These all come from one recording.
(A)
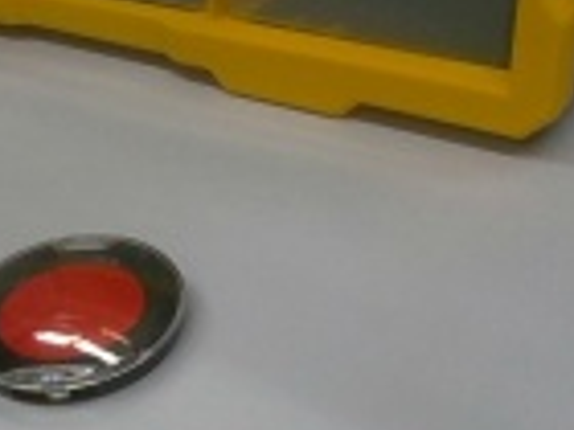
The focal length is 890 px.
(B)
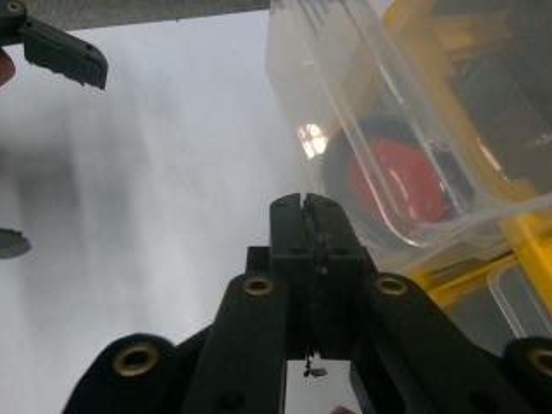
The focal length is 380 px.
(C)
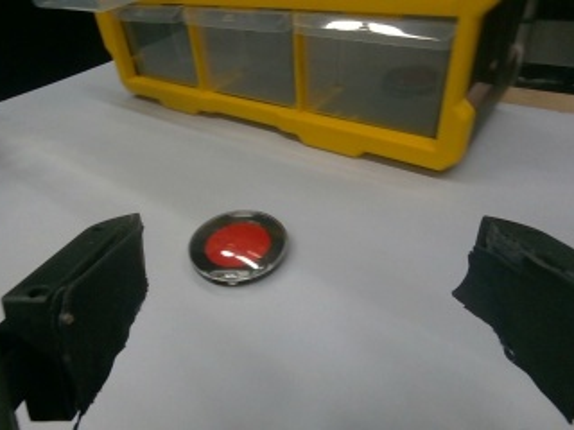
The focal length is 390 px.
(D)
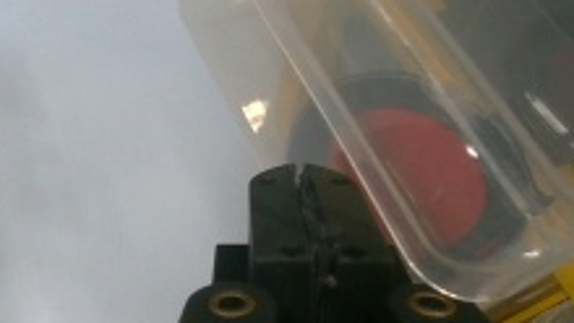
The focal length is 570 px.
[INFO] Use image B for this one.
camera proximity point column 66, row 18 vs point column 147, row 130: Point column 147, row 130
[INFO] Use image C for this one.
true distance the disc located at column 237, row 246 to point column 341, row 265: 63mm
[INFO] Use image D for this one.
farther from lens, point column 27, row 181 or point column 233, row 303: Point column 27, row 181
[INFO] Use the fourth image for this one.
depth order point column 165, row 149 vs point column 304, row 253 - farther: Point column 165, row 149
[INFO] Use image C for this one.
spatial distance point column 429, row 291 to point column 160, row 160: 248mm
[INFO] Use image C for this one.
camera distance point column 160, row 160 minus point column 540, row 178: 63mm
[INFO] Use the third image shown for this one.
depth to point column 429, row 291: 211mm
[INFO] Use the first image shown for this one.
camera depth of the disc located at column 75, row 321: 231mm
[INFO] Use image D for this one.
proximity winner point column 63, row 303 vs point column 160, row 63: Point column 63, row 303
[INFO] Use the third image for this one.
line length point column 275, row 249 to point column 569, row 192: 201mm
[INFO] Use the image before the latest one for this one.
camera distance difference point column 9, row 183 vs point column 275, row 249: 100mm
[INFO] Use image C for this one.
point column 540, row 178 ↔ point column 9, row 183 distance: 428mm
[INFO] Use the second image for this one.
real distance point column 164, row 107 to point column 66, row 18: 1172mm
